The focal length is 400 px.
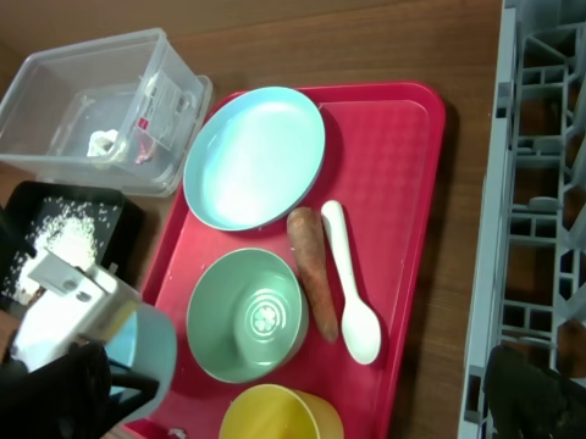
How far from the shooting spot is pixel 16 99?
611 millimetres

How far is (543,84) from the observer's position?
33.6 cm

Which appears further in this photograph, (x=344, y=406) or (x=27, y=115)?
(x=27, y=115)

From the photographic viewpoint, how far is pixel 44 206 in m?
0.632

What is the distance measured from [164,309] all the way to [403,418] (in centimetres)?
27.9

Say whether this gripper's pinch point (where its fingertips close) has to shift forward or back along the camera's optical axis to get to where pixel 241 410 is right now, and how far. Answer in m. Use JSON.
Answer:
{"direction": "forward", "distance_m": 0.201}

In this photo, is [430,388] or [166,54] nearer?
[430,388]

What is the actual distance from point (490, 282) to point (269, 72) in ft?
1.318

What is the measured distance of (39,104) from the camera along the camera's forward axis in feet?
2.104

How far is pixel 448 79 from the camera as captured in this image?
0.402 metres

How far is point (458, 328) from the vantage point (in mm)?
316

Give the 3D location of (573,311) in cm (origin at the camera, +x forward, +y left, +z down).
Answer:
(26.6, -19.1, 6.3)

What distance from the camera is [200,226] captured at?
473mm

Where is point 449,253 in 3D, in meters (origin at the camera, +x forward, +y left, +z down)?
(0.340, -0.136, 0.029)

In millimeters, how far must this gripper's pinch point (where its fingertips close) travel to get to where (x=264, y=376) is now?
299

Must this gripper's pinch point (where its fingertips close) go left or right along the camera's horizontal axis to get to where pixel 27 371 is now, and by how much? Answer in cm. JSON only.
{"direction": "left", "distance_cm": 16.4}

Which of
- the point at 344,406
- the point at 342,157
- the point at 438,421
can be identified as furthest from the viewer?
the point at 342,157

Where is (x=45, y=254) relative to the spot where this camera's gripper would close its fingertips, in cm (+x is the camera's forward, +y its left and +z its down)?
(15.4, 15.6, -1.3)

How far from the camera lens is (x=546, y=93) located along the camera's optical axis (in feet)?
1.114

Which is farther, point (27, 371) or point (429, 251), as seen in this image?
point (429, 251)

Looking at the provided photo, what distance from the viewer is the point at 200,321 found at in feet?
1.252

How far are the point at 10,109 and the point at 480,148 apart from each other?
0.661 metres

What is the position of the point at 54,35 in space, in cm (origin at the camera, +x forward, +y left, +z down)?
(75.2, 45.5, -35.0)

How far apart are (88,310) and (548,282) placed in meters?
0.323

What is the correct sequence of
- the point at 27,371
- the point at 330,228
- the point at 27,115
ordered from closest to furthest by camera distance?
the point at 27,371 < the point at 330,228 < the point at 27,115

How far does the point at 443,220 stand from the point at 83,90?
0.622m

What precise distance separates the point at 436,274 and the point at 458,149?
4.83 inches
